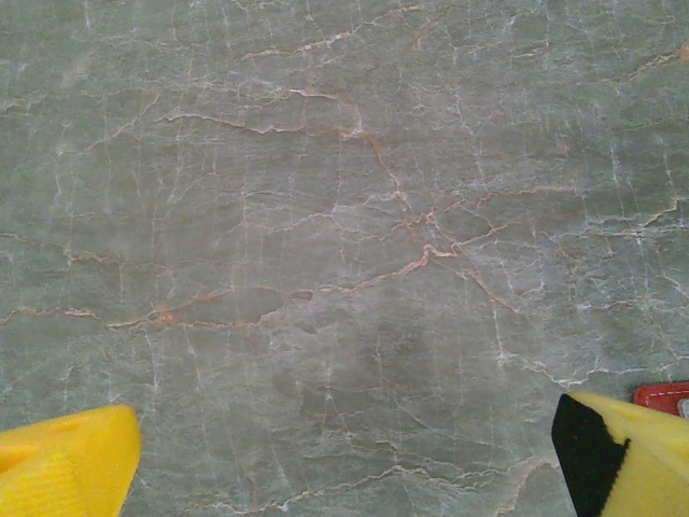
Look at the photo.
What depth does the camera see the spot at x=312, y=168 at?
roughly 7.9 inches
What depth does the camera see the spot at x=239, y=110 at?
roughly 8.3 inches
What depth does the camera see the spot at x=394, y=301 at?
roughly 7.2 inches
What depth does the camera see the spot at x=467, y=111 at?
roughly 7.7 inches
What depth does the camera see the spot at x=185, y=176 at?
roughly 8.2 inches
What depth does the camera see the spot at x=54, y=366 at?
roughly 7.7 inches
